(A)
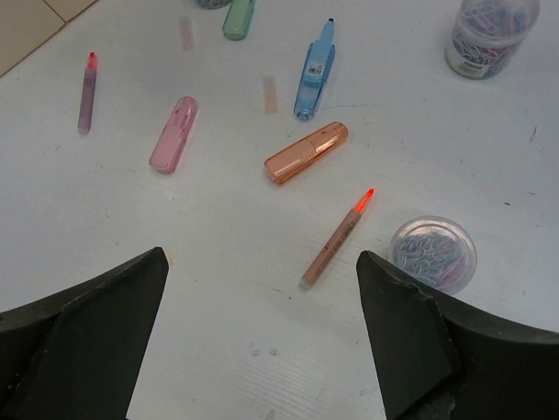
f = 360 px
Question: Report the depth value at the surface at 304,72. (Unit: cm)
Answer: 36.0 cm

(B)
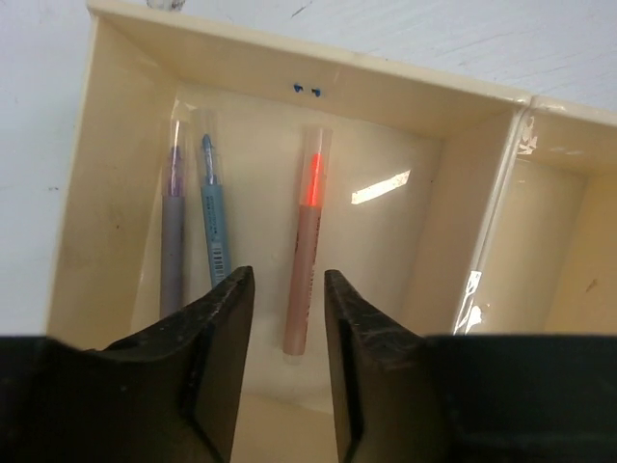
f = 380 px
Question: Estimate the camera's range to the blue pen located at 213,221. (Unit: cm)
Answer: 19.0 cm

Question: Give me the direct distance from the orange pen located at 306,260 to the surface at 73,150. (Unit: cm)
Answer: 11.2 cm

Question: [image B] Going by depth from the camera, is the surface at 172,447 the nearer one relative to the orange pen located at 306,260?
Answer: Yes

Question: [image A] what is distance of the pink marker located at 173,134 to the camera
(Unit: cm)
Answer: 37.0 cm

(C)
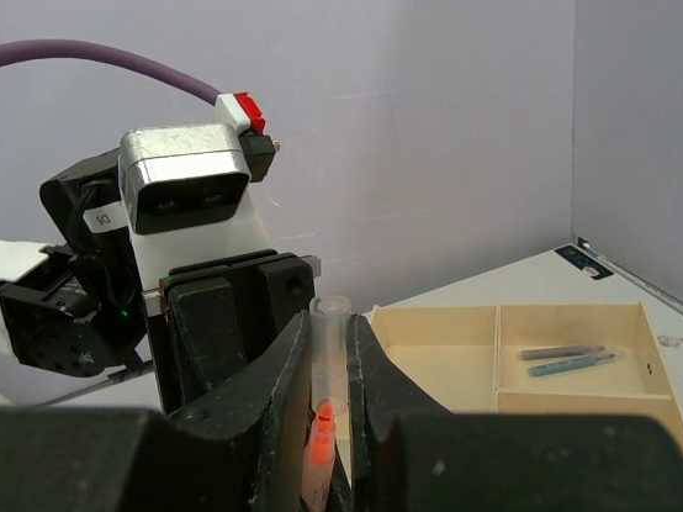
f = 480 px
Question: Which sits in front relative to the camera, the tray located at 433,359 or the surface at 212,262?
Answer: The surface at 212,262

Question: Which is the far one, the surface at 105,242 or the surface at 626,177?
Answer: The surface at 626,177

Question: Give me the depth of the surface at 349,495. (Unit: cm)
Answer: 18.0 cm

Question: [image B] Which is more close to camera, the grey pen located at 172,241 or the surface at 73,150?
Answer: The surface at 73,150

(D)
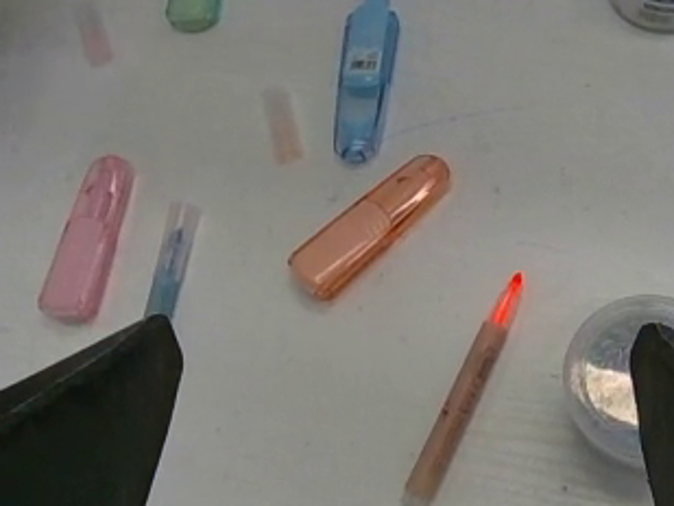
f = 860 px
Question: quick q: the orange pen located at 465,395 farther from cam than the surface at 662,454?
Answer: Yes

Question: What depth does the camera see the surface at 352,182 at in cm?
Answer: 40.8 cm

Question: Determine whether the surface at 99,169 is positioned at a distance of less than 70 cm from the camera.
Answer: Yes

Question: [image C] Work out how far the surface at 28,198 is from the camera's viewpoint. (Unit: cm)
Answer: 63.2 cm

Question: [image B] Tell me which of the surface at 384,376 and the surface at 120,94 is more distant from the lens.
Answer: The surface at 120,94

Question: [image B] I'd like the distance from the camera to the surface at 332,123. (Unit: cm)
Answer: 19.0 cm

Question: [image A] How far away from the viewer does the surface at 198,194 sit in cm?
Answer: 35.9 cm

